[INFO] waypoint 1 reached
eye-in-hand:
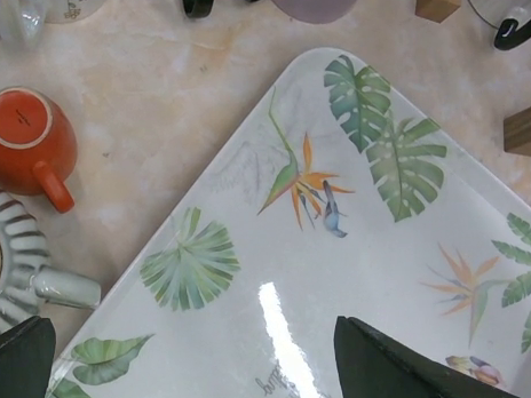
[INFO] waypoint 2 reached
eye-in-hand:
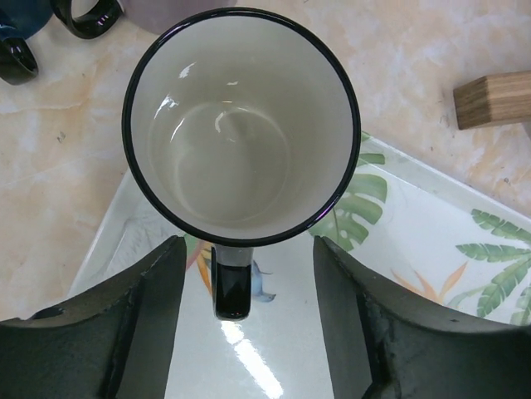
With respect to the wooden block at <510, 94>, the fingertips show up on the left side of the frame.
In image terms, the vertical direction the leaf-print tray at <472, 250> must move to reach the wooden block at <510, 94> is up.
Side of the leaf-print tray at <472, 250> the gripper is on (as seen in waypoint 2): left
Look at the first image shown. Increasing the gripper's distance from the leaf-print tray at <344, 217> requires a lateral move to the left.
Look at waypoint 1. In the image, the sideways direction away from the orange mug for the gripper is right.
